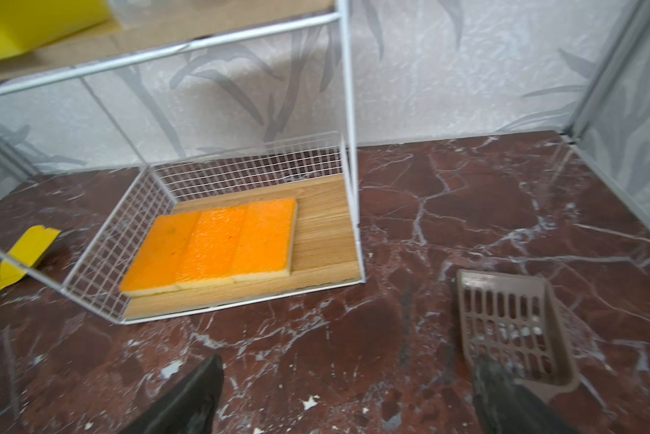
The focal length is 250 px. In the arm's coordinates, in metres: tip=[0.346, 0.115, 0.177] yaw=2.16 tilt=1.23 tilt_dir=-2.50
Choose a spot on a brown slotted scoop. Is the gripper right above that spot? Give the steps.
Brown slotted scoop: at (509, 326)
Going straight down, the gripper lands at: (369, 427)
Gap right in the picture ≈ 0.148 m
Gap up in the picture ≈ 0.073 m
Picture right, in the arm's axes = (cos(yaw), sin(yaw)) = (cos(2.16), sin(2.16)) = (-0.556, 0.831)
Picture up, in the arm's axes = (-sin(yaw), cos(yaw)) = (-0.831, -0.556)
Move = gap right × picture right + gap up × picture up = 0.148 × (-0.556, 0.831) + 0.073 × (-0.831, -0.556) = (-0.143, 0.082) m
New position = tip + move = (0.346, 0.115) + (-0.143, 0.082) = (0.203, 0.197) m
Length of the move = √((-0.143)² + 0.082²) = 0.165 m
Lined up (within 0.02 m)? 0.165 ≥ 0.02, so no
